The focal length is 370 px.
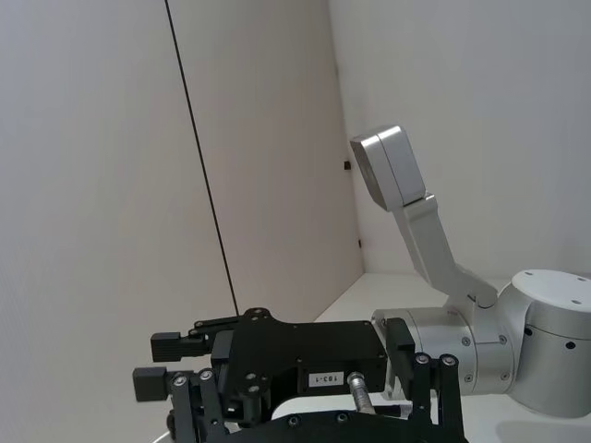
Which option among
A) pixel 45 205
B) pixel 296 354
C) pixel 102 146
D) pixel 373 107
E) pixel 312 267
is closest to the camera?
pixel 296 354

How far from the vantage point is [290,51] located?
0.620 meters

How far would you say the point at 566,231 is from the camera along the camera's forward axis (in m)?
0.618

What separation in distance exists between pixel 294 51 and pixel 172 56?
0.267 m

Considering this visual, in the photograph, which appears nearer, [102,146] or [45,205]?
[45,205]

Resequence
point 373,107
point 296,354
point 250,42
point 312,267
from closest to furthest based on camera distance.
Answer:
point 296,354 → point 250,42 → point 312,267 → point 373,107

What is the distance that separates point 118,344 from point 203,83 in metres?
0.322

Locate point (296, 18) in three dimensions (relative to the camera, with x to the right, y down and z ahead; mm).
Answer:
(0, -348, 637)

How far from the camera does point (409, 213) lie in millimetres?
210

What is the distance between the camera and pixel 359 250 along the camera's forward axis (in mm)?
822

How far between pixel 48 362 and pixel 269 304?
30.1cm

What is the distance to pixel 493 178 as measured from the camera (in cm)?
65.1

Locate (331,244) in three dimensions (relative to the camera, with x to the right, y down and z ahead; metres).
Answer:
(0.069, 0.056, 0.721)

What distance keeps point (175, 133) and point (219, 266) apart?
0.176 metres

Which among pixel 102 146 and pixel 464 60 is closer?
pixel 102 146

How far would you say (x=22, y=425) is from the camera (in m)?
0.296

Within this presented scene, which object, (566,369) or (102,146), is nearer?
(566,369)

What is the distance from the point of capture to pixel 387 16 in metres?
0.664

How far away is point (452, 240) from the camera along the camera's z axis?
0.716 metres

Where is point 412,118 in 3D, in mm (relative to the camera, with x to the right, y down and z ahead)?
(219, -185, 690)

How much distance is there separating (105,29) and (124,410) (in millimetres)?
384

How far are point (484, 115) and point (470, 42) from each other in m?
0.124

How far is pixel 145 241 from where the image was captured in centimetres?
39.4
